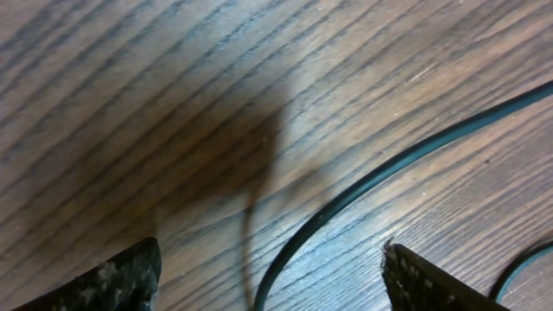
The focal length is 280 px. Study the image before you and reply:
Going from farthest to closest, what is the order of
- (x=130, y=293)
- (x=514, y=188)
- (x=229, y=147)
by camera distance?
1. (x=514, y=188)
2. (x=229, y=147)
3. (x=130, y=293)

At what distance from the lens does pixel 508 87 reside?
120mm

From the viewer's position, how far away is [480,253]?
138 mm

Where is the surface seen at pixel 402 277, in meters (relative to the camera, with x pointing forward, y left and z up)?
(0.085, -0.038, -0.037)

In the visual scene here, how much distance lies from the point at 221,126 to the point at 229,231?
4.2cm

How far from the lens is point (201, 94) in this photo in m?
0.098

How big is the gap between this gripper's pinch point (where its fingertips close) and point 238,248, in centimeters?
2.4

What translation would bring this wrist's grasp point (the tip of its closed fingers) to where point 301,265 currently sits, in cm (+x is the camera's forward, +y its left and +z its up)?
(2.6, -1.2, -1.4)

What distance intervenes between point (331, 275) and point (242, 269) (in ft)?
0.131

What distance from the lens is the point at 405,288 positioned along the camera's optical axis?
83 mm

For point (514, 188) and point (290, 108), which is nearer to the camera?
point (290, 108)

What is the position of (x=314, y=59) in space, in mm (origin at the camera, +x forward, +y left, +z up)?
(102, -14, 35)

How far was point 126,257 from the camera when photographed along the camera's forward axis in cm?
7.6

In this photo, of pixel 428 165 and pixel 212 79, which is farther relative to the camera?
pixel 428 165

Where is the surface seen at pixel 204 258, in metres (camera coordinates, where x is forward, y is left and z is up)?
(0.111, 0.029, -0.041)

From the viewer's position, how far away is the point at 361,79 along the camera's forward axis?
0.352 feet

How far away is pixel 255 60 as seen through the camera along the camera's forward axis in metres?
0.099

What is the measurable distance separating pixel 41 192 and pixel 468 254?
7.23 inches

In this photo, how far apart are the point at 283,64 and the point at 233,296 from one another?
0.096 meters

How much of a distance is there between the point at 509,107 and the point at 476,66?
0.087ft

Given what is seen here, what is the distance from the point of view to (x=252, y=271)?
0.117m

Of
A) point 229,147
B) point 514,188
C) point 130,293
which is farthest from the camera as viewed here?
point 514,188

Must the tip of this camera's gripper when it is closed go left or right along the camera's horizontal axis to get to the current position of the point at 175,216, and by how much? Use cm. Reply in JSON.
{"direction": "left", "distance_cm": 3.7}

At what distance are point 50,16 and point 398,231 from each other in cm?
15.1

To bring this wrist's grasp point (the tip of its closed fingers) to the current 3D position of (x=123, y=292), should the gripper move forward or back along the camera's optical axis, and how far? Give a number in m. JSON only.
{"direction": "back", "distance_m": 0.022}

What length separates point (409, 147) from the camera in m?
0.118

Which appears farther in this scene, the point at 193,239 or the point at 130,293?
the point at 193,239
